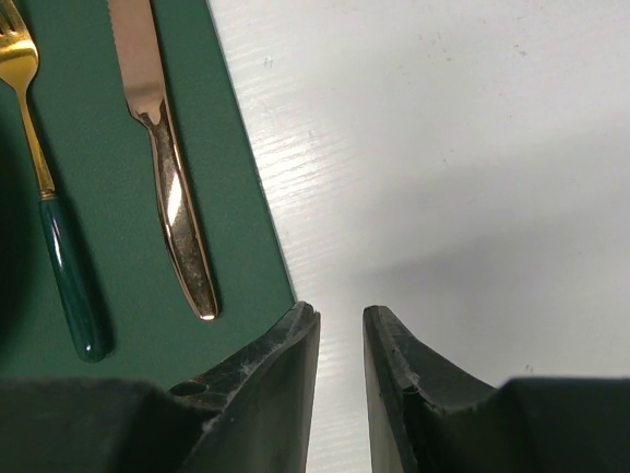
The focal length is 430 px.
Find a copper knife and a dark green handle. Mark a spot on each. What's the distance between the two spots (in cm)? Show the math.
Copper knife: pixel (137, 40), depth ≈ 18.9 cm
Dark green handle: pixel (71, 278), depth ≈ 20.2 cm
Difference in the image plane ≈ 11.2 cm
Depth difference = 20.2 − 18.9 = 1.3 cm
Straight-line distance = √(difference in the image plane² + depth difference²) = √(11.2² + 1.3²) = 11.3 cm
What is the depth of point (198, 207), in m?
0.20
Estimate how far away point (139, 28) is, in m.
0.19
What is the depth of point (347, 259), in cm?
20.9
